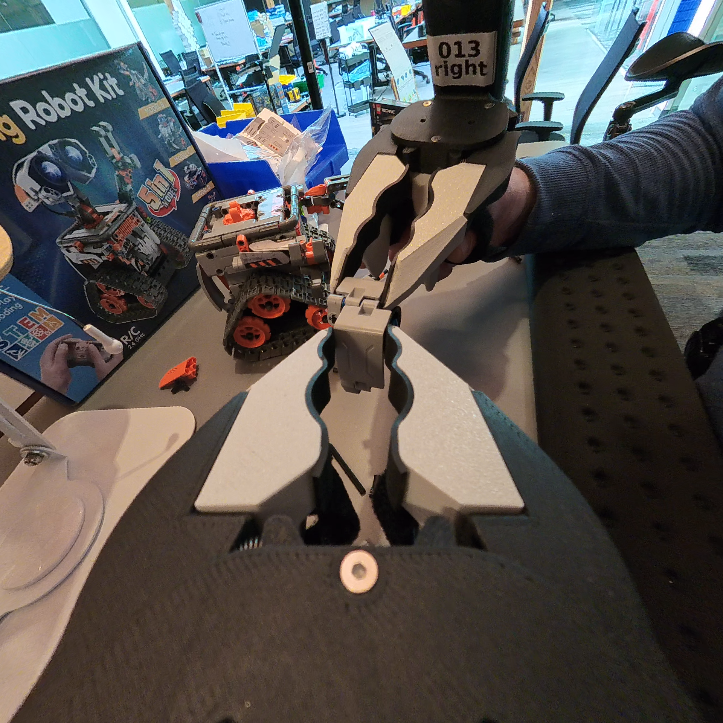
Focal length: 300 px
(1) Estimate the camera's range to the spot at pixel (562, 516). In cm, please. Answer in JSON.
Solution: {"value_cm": 6.1}
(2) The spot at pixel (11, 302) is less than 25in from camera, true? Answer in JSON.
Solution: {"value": true}
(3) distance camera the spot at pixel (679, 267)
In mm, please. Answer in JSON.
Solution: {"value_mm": 1718}
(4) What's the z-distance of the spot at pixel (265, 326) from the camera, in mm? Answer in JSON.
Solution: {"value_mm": 306}
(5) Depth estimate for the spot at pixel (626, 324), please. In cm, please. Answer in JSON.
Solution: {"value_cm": 24.4}
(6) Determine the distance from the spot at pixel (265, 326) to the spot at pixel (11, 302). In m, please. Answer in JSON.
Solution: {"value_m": 0.211}
